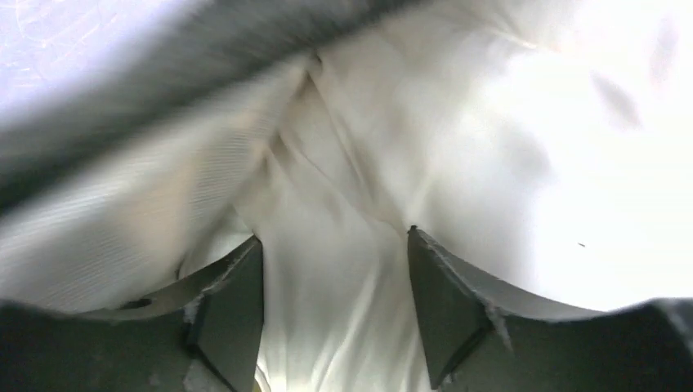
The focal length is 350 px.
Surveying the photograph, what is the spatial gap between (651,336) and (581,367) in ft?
0.042

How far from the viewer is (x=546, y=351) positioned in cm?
5.0

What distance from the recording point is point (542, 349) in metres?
0.050

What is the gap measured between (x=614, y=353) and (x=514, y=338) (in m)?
0.017

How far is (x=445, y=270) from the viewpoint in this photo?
97 mm

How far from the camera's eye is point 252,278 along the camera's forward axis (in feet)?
0.352

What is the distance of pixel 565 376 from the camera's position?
0.158 feet

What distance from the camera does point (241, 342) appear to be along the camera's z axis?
10.1 cm

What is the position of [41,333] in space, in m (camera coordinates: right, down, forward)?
(-0.033, 0.015, 0.038)

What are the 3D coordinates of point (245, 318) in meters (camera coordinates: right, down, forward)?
(-0.030, 0.037, 0.107)

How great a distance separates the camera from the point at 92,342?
1.79 inches

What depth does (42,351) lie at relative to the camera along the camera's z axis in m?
0.038

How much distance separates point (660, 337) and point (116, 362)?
0.066m

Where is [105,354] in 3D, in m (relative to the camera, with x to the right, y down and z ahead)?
(-0.033, 0.021, 0.048)

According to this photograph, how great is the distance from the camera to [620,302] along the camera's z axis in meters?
0.126
